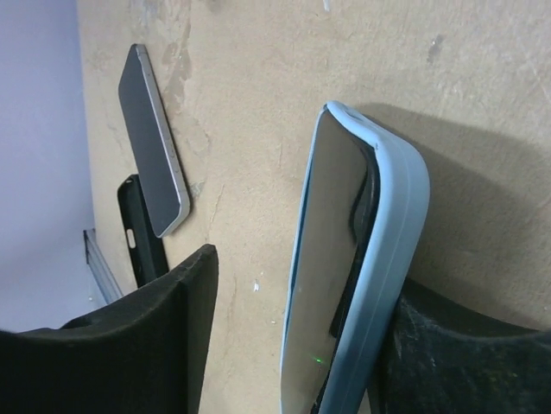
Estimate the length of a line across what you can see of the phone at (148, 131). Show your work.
True size ≈ 14.8 cm
Opposite edges: (128, 51), (174, 228)
Size in the image = sqrt((174 - 128)^2 + (228 - 51)^2) = 183 px
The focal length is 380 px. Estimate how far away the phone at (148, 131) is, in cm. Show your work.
Distance from the camera = focal length * true size / size in the image = 380 * 14.8 / 183 = 30.7 cm
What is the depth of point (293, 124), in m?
0.169
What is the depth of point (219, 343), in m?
0.279
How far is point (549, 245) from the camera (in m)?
0.098
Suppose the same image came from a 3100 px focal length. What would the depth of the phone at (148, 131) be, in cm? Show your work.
Distance from the camera = focal length * true size / size in the image = 3100 * 14.8 / 183 = 250.7 cm
